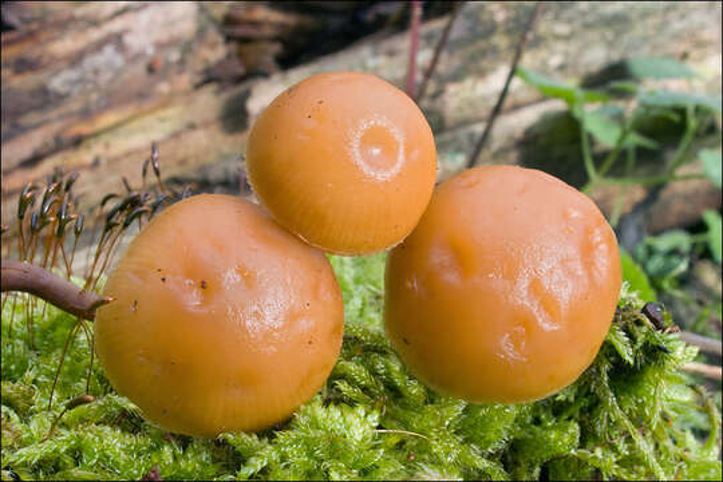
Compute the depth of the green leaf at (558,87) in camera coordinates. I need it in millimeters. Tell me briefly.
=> Roughly 134 millimeters from the viewpoint.
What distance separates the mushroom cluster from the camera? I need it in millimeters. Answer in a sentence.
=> That's 80 millimeters.
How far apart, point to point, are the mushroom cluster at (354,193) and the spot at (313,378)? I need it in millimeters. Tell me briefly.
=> Looks like 17 millimeters.
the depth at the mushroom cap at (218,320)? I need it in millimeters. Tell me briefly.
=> Looks like 79 millimeters.
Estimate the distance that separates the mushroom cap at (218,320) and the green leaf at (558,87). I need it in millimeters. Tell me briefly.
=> Best guess: 74 millimeters.
